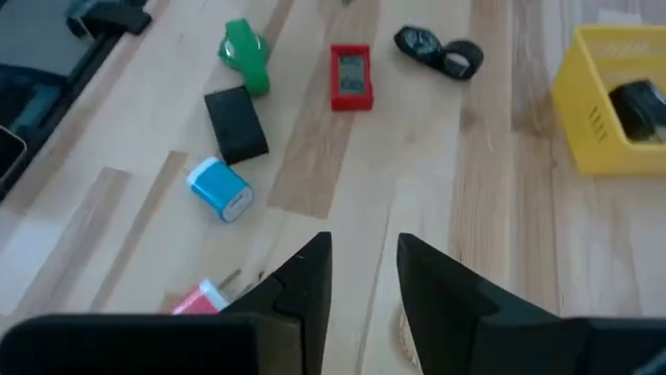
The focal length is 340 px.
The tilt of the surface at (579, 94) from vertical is 15°.
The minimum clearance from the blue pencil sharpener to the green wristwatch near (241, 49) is 0.075 m.
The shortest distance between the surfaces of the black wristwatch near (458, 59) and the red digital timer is 0.028 m.
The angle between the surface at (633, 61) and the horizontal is 80°.
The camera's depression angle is 64°.
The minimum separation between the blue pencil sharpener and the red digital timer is 0.097 m.
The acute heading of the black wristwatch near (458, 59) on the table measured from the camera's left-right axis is 38°.
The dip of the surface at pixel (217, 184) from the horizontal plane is 5°.
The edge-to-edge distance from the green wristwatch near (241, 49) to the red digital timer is 0.049 m.
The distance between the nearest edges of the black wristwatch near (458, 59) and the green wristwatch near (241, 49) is 0.115 m.
